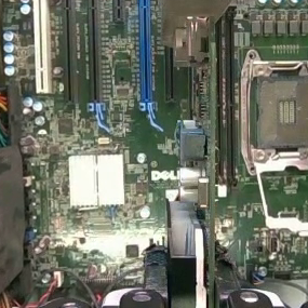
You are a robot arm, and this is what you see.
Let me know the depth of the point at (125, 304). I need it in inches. Roughly 4.0in.
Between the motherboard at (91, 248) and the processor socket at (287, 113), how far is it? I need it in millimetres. It's about 196mm.
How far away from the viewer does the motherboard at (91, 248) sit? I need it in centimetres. The depth is 35.9cm.
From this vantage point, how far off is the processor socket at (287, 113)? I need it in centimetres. 34.5cm or so.
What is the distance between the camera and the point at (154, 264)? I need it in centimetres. Depth: 13.9cm.
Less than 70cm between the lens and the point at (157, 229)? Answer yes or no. yes
